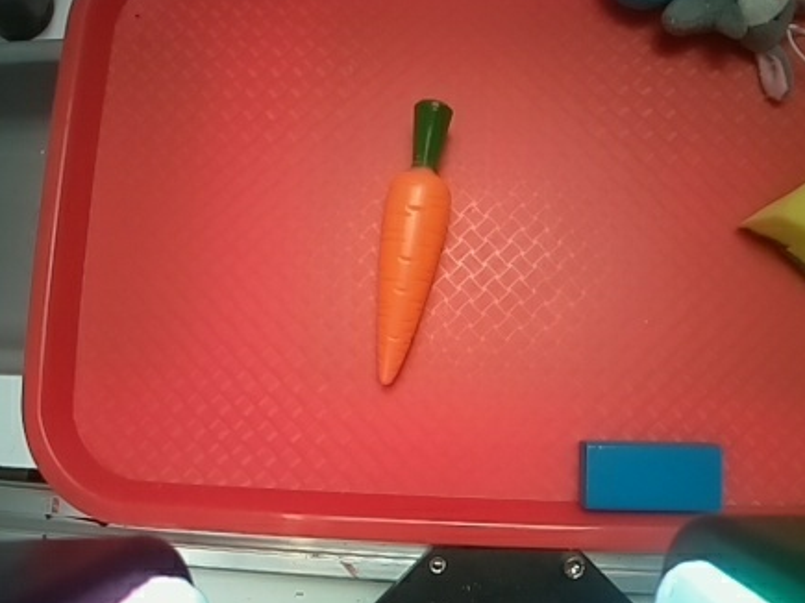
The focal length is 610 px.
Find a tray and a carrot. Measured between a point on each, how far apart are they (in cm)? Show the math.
Tray: at (221, 439), depth ≈ 29.4 cm
Carrot: at (409, 265), depth ≈ 28.6 cm
Gap across the image ≈ 12.3 cm
Depth gap = 29.4 - 28.6 = 0.8 cm
Total distance = √(gap across the image² + depth gap²) = √(12.3² + 0.8²) = 12.3 cm
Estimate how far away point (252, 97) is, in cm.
31.0
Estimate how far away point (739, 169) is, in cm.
30.1
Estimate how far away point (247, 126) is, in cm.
30.9
